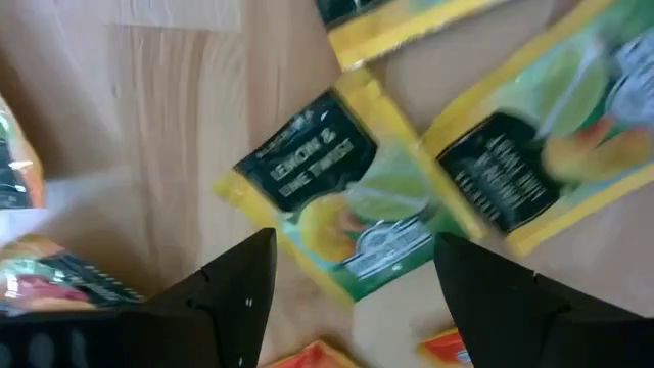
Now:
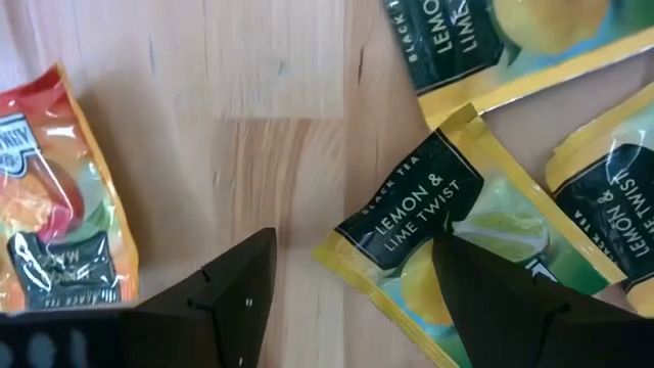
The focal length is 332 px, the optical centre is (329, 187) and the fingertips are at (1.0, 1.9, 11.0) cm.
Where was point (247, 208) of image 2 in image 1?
[152, 121]
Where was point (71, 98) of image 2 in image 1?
out of view
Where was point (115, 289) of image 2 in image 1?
[21, 196]
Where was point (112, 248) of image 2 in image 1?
[13, 159]
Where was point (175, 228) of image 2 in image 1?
[79, 140]
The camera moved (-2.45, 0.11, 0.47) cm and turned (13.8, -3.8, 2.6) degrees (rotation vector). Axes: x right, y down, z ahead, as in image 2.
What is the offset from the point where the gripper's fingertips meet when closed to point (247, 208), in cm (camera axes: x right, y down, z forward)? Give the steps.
Match in image 1: (152, 121)
Lens distortion: small
With the camera's turn undone = (152, 121) rotated by (-13.8, 3.8, -2.6) degrees = (181, 210)
Disparity in x = 181 - 247 = -66 px
Pixels from centre = 181 - 329 = -148 px
Depth = (focal length * move right - pixels from centre * move ahead) / disparity = (332 * (-2.45) - (-148) * 0.47) / (-66) = (-813.4 - (-69.56)) / (-66) = -743.84 / (-66) = 11.3 cm
Right of the camera = (x - centre x) * depth / focal length = (247 - 329) * 11.3 / 332 = -2.8 cm
Down from the camera = (y - centre y) * depth / focal length = (208 - 187) * 11.3 / 332 = 0.7 cm
Offset = (right, down, depth) - fingertips = (-2.8, 0.7, 11.3) - (1.0, 1.9, 11.0) = (-3.8, -1.2, 0.3) cm
Between the fingers? maybe
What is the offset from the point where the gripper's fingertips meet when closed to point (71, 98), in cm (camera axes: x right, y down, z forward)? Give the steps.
Match in image 1: out of view, so can't triangulate
Depth by eye: about 9.5 cm
Right of the camera: about -7.5 cm
Down from the camera: about -2.6 cm
Offset = (right, down, depth) - fingertips = (-7.5, -2.6, 9.5) - (1.0, 1.9, 11.0) = (-8.5, -4.5, -1.5) cm
Between the fingers? no
